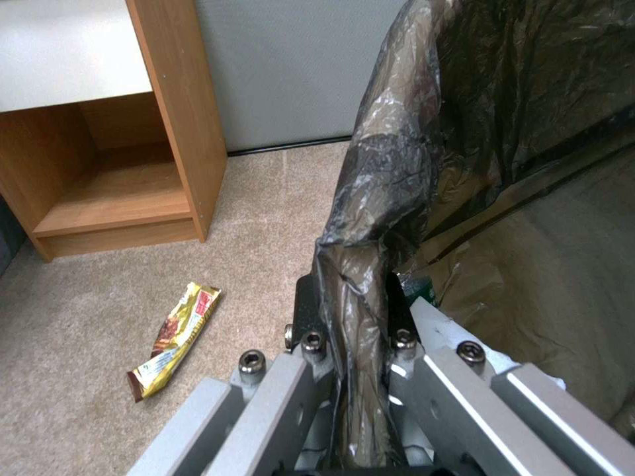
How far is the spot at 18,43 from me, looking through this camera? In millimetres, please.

about 474 millimetres

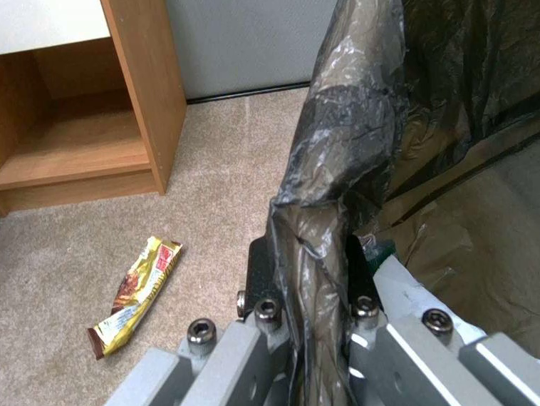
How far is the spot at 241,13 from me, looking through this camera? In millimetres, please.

about 755 millimetres

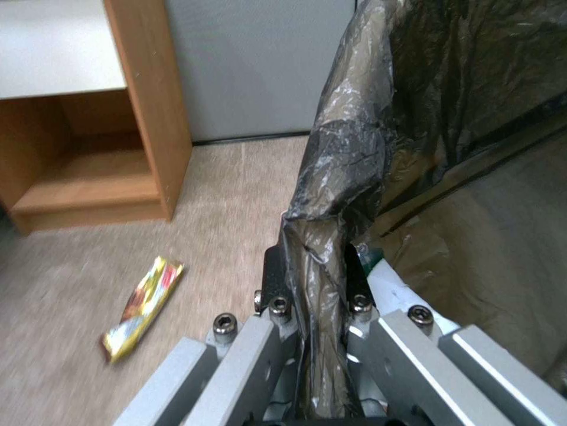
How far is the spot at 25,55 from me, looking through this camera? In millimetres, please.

about 487 millimetres

